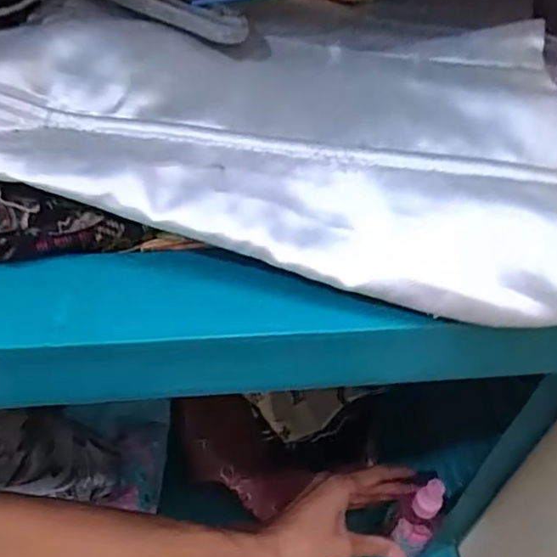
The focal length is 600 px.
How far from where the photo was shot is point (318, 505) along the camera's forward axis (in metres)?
0.508

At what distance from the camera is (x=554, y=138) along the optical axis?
275mm

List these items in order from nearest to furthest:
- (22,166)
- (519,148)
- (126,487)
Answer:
(22,166), (519,148), (126,487)

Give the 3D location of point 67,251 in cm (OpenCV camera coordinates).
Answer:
(-10.0, -1.2, 28.4)

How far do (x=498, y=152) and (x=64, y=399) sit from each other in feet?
0.747

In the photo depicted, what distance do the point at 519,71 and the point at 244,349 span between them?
7.24 inches

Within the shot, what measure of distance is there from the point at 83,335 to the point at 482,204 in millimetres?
182

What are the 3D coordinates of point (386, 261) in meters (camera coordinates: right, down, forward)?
(0.047, -0.007, 0.259)

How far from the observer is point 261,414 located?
0.637 m

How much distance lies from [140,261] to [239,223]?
6.0 cm

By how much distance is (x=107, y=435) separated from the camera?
60.8 cm

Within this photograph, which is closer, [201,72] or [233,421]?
[201,72]

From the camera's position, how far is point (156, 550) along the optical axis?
16.99 inches

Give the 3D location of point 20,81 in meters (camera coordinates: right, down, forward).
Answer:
(-0.114, -0.087, 0.269)

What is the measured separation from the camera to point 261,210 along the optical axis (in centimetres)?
26.0

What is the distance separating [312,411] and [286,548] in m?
0.189

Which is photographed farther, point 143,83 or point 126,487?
point 126,487

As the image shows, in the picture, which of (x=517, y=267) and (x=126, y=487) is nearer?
(x=517, y=267)

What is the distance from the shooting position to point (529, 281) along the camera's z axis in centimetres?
25.8

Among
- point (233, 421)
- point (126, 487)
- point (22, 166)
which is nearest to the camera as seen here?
point (22, 166)

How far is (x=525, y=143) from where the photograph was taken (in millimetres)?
275

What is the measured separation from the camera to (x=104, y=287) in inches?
10.89

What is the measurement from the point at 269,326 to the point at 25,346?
10.3 centimetres
